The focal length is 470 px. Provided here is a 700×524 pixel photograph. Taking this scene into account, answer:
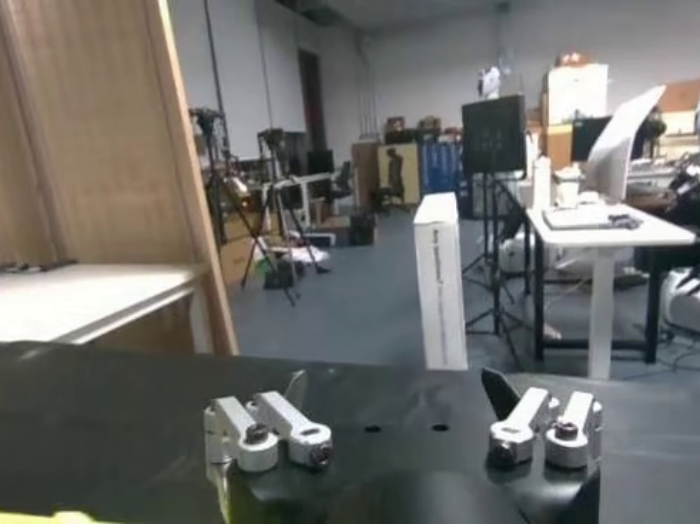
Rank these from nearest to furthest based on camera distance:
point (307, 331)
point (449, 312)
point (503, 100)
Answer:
1. point (449, 312)
2. point (503, 100)
3. point (307, 331)

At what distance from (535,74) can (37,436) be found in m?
7.989

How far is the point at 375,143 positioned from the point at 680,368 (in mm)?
6043

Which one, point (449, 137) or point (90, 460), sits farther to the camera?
point (449, 137)

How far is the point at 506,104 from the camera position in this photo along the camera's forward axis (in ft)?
6.620

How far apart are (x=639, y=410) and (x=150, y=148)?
163.4cm

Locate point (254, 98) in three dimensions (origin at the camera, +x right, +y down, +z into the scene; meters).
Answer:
(-1.361, -2.338, 6.831)

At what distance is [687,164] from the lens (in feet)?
7.505

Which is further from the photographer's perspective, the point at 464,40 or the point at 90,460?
the point at 464,40

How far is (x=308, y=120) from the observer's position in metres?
7.793

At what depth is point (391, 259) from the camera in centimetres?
461.1

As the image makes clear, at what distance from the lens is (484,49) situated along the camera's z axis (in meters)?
7.221

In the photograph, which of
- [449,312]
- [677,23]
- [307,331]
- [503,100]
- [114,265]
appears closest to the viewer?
[449,312]

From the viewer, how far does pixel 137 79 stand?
1600 mm

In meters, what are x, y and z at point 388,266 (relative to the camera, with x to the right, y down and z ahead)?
(0.364, 0.047, 4.381)

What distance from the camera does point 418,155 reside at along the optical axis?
294.44 inches

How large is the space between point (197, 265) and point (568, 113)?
6665 millimetres

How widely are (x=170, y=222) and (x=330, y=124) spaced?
21.341 feet

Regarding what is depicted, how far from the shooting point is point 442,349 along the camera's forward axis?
49.85 inches

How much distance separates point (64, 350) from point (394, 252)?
13.706 feet

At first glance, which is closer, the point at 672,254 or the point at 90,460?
the point at 90,460

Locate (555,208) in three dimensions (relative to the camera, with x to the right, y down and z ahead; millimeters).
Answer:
(738, -192, 1652)

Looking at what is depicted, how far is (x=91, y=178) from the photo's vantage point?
1728 millimetres
